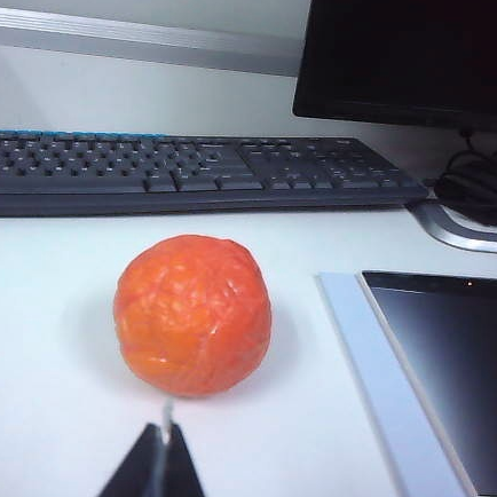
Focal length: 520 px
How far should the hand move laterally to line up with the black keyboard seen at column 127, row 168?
0.066 m to the left.
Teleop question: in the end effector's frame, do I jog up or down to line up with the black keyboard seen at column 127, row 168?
Down.
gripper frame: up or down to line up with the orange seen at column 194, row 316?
Down.
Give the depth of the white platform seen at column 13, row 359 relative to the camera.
0.258 m.
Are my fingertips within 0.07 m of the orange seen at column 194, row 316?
No.
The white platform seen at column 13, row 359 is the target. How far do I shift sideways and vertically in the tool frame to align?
0.092 m to the left and 0.100 m down.
